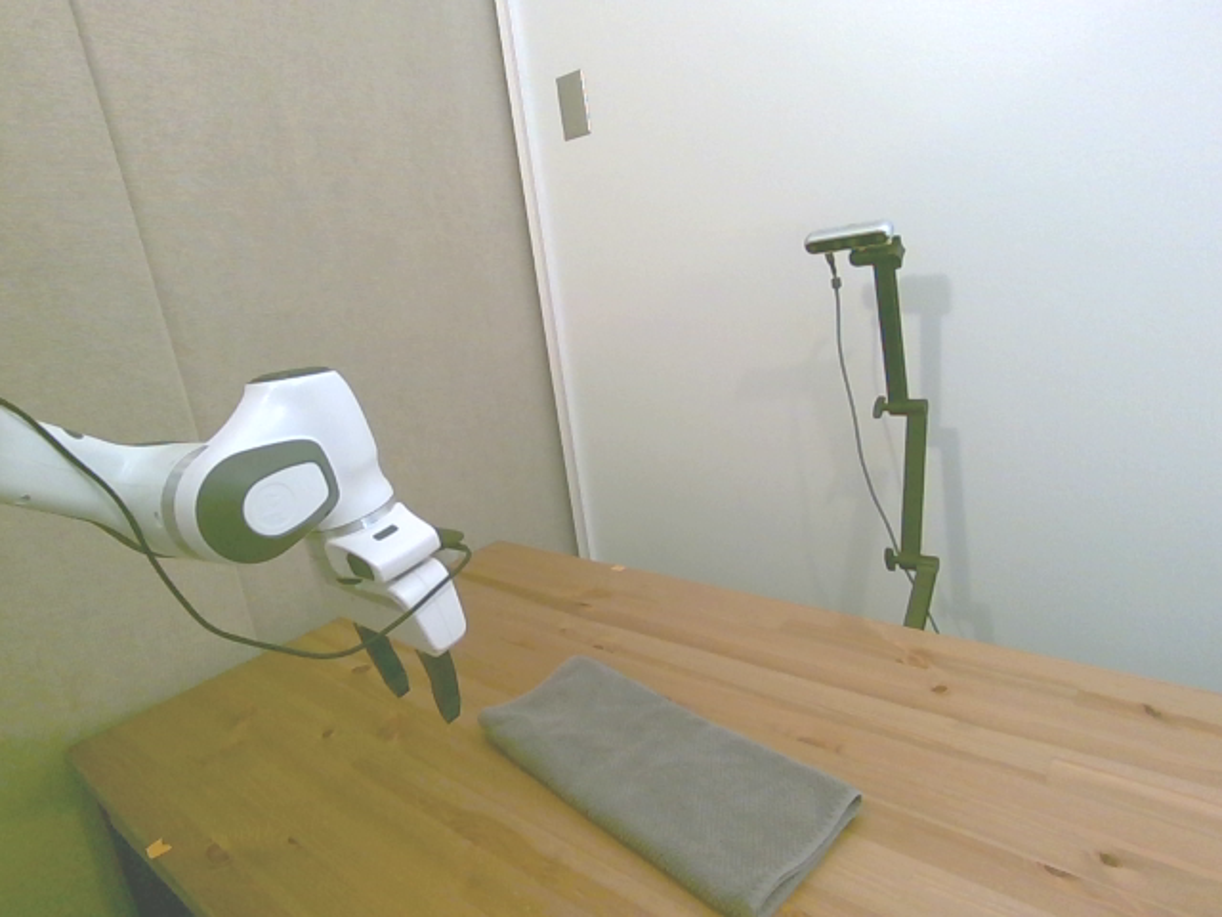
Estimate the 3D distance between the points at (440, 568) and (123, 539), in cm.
25.4
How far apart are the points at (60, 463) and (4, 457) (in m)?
0.044
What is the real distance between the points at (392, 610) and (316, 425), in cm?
17.9
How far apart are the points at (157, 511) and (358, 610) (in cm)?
21.1
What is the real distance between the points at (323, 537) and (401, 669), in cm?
20.0
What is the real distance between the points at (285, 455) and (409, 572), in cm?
14.2
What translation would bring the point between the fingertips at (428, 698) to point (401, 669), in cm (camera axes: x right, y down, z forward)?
-3.3, -2.2, 2.3
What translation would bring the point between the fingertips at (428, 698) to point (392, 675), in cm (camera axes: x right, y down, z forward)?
-4.1, -1.9, 1.5
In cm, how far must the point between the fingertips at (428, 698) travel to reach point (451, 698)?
5.2
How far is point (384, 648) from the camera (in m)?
0.768
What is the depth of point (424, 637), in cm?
65.2
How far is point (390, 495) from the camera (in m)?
0.680
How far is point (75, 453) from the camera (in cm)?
56.3
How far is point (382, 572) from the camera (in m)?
0.625
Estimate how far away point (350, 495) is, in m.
0.646
